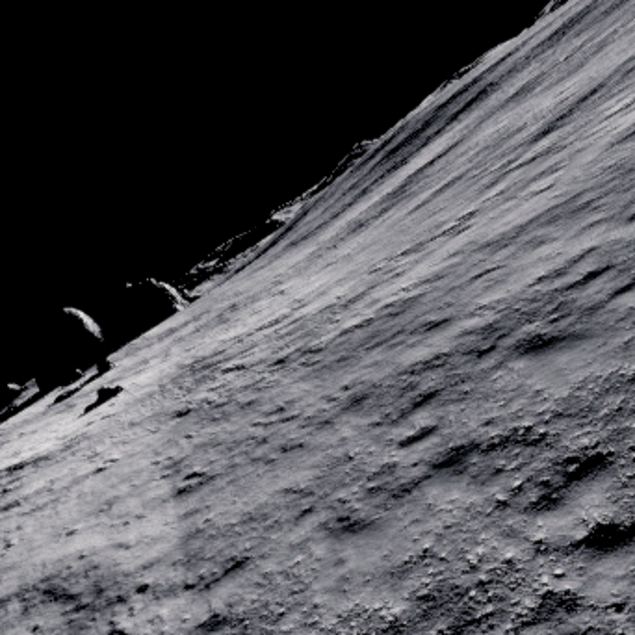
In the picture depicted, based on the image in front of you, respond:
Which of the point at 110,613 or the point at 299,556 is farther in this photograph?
the point at 110,613

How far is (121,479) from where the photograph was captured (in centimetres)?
1716

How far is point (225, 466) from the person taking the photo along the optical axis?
13.5m

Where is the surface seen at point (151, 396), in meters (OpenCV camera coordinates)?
(-7.12, 3.56, 27.32)

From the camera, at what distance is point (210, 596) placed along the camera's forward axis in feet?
30.1

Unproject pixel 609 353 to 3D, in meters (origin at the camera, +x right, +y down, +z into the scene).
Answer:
(3.98, 0.49, 7.58)

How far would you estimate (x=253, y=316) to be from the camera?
33455 mm

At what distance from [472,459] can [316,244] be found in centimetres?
4647

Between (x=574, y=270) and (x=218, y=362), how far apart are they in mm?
17602

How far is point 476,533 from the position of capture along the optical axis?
6.48 meters

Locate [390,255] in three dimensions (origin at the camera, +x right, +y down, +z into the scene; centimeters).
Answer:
(303, -243, 2352)

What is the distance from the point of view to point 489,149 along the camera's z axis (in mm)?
31402

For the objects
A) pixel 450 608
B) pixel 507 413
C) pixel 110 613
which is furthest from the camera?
pixel 110 613

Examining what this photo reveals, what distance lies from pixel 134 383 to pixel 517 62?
170 ft

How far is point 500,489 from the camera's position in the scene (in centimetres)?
684

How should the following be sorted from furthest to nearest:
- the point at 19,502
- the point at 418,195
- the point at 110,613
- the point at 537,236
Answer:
the point at 418,195
the point at 19,502
the point at 537,236
the point at 110,613

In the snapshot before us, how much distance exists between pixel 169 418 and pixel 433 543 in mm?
15337

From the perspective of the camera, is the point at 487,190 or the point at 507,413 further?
the point at 487,190

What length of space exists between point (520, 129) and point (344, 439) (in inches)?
961

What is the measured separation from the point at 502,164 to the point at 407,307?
12.5 meters

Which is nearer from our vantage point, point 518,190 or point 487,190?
point 518,190

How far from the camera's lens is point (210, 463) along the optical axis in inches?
564

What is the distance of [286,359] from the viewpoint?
18.8 metres
